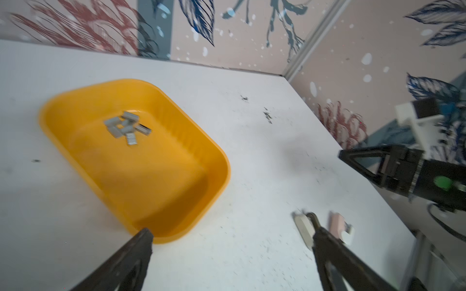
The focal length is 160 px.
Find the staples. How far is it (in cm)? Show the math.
Position in the image: (126, 127)
Edges: (115, 137), (138, 117)
Size in pixels = √((138 - 115)² + (137 - 117)²) = 30 px
Real size ≈ 5.2 cm
Distance = focal length · real size / size in pixels = 160 · 5.2 / 30 = 27.7 cm
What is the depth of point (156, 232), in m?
0.23
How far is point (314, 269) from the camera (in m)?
0.30
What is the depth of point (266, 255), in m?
0.28
